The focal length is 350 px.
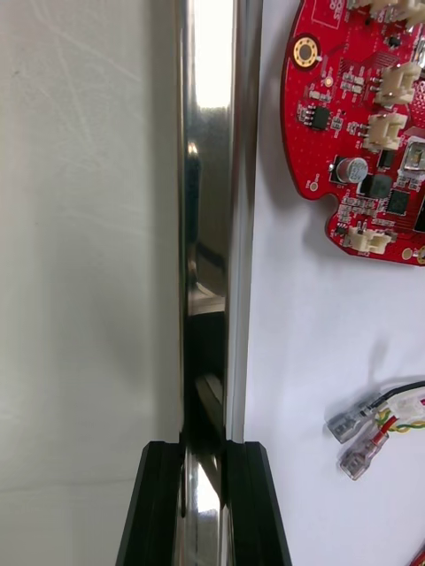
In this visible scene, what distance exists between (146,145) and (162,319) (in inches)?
2.12

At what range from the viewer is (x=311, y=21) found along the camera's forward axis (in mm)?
94

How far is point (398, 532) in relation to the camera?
6.56 inches

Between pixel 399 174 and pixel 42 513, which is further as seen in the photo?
pixel 42 513

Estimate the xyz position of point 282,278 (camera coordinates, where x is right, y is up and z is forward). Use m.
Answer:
(0.026, 0.002, 0.120)

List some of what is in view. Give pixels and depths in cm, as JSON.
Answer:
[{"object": "round red circuit board", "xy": [363, 133], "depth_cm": 10.5}]

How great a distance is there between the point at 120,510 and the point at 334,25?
18.1 centimetres

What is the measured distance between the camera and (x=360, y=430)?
0.465 feet

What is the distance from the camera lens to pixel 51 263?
0.345ft

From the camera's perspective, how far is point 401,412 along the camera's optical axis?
0.141 metres

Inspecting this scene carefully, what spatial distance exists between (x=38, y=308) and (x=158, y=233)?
44 mm

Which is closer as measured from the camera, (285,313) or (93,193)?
(93,193)

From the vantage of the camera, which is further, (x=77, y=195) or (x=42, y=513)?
(x=42, y=513)

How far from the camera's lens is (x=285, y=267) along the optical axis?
11.9 cm

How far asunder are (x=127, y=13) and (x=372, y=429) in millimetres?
166

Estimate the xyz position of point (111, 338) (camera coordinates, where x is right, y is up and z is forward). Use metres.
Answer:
(-0.031, -0.018, 0.115)

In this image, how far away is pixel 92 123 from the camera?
9.5 centimetres

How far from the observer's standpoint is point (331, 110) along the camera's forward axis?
102 mm
